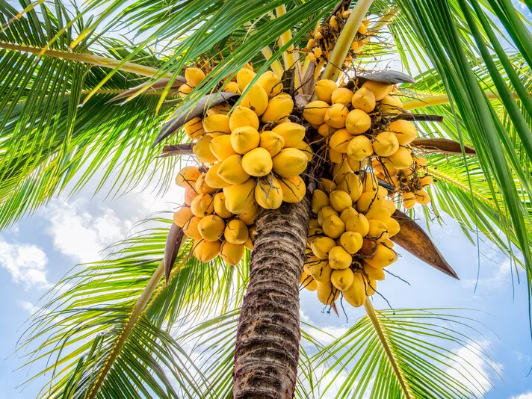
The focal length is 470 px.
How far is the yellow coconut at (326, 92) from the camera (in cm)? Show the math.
Edge pixels: (329, 79), (320, 100)
Physical size ≈ 8.8 cm
Size in pixels = sqrt((329 - 320)^2 + (100 - 79)^2) = 23 px
Distance from the camera = focal length * physical size / size in pixels = 470 * 8.8 / 23 = 179.8 cm
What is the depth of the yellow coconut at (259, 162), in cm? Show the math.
Edge pixels: (241, 162), (272, 162)
Physical size ≈ 9.9 cm
Size in pixels = 272 - 241 = 31 px
Distance from the camera = focal length * physical size / size in pixels = 470 * 9.9 / 31 = 150.1 cm
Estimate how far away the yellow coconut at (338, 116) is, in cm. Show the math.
Edge pixels: (340, 103), (333, 127)
Physical size ≈ 9.3 cm
Size in pixels = sqrt((340 - 333)^2 + (127 - 103)^2) = 25 px
Distance from the camera = focal length * physical size / size in pixels = 470 * 9.3 / 25 = 174.8 cm
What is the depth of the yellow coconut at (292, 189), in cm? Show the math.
Edge pixels: (292, 176), (292, 203)
Physical size ≈ 9.4 cm
Size in pixels = 203 - 176 = 27 px
Distance from the camera = focal length * physical size / size in pixels = 470 * 9.4 / 27 = 163.6 cm
